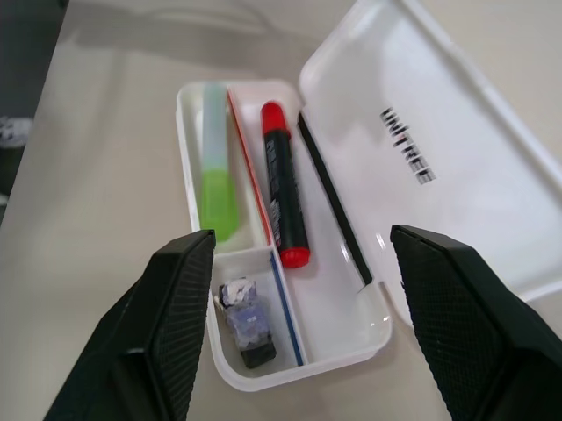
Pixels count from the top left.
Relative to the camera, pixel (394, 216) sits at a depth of one hundred ninety-three millimetres.
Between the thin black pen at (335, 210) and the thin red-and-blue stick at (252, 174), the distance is fifty-six millimetres.
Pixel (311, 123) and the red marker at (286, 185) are fifty-eight millimetres apart.
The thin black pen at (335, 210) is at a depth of two hundred seventeen millimetres.
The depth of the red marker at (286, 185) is two hundred eleven millimetres.
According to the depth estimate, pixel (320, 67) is two hundred forty-five millimetres from the camera.
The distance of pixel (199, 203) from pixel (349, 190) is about ninety-two millimetres.
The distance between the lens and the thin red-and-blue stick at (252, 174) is two hundred fourteen millimetres.
